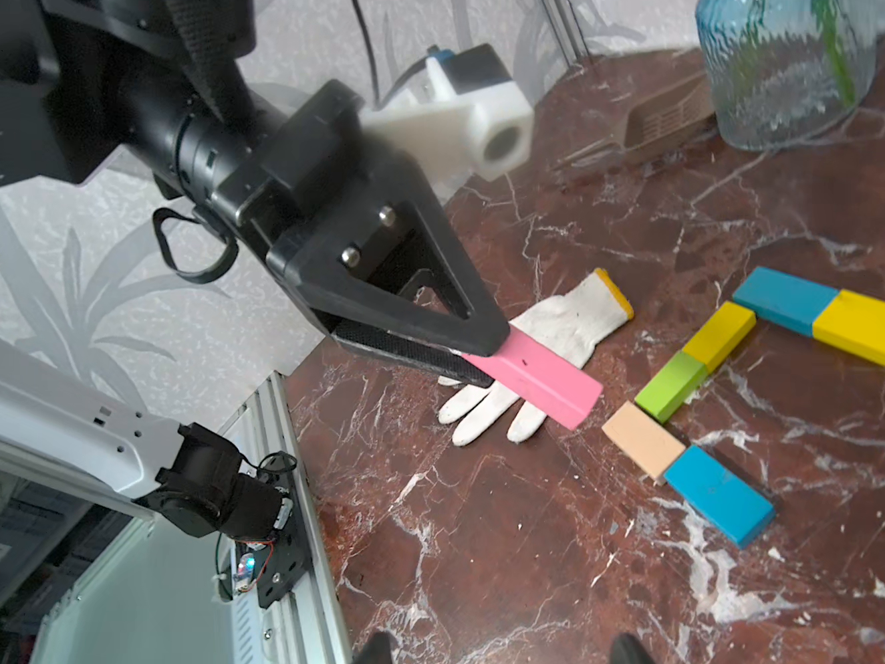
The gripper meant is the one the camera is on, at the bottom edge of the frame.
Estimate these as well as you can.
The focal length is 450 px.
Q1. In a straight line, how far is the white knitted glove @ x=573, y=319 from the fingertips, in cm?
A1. approximately 36.5 cm

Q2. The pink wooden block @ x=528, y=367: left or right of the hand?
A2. right

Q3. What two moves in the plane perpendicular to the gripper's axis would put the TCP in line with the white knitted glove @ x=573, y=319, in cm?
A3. right by 6.8 cm and down by 4.7 cm

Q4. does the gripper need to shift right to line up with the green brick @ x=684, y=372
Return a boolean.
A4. true

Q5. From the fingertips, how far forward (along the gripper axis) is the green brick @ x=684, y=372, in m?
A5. approximately 0.245 m

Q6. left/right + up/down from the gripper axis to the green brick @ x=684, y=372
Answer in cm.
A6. right by 13.5 cm and down by 4.9 cm

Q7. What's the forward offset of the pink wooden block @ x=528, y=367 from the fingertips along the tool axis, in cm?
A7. approximately 10.3 cm

